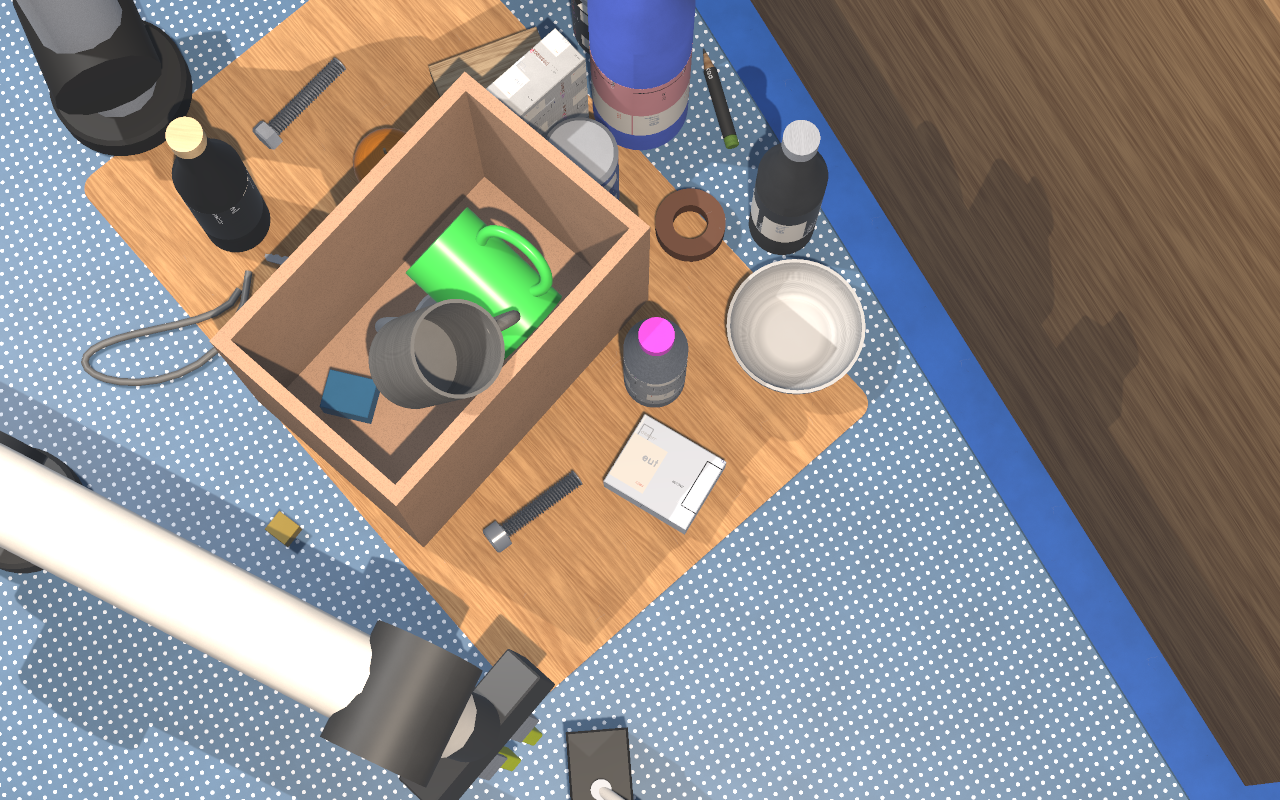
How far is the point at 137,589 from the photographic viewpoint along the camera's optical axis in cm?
142.6

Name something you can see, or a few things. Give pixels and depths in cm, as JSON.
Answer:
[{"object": "bolt", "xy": [297, 105], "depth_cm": 190.0}, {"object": "bottle", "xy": [655, 362], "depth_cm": 173.4}]

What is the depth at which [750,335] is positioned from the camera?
1866 millimetres

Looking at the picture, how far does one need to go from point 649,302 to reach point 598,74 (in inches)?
8.64

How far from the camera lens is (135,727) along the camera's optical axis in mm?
1798

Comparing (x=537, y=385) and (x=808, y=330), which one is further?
(x=808, y=330)

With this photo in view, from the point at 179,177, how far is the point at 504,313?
30.0 cm

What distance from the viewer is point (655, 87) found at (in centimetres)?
176.1

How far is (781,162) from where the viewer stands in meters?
1.711

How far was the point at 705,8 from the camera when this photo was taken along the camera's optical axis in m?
2.670

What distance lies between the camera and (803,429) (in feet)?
6.088

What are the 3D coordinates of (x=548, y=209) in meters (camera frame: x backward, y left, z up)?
(-1.821, 0.080, 0.166)

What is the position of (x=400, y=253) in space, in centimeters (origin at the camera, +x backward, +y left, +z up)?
(-185.6, 21.3, 13.0)

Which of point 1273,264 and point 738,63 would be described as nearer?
point 1273,264

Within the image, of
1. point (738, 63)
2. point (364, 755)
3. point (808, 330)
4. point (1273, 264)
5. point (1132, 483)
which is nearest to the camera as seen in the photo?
point (364, 755)

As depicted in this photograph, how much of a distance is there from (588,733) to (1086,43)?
71.5 centimetres

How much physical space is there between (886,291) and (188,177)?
1.102 meters

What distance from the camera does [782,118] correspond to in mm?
2639
